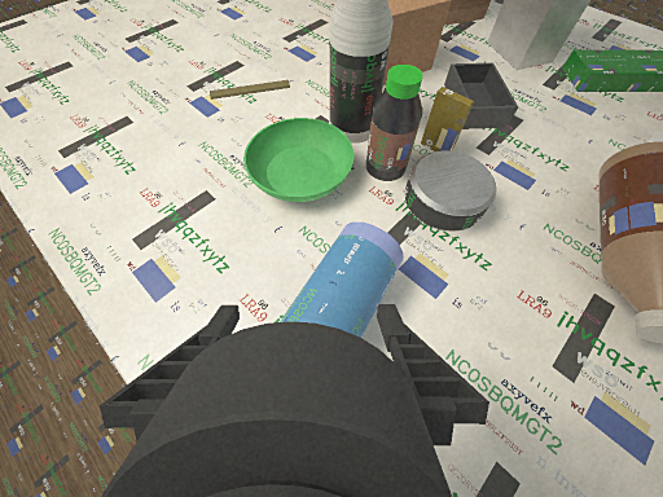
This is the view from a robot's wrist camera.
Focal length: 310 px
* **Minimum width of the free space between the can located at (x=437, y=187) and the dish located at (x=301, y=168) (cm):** 6.0
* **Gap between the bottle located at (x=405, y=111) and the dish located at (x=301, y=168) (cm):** 1.6
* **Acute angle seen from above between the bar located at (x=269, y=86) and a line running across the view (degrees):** 14
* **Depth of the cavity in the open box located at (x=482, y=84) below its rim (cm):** 2.6
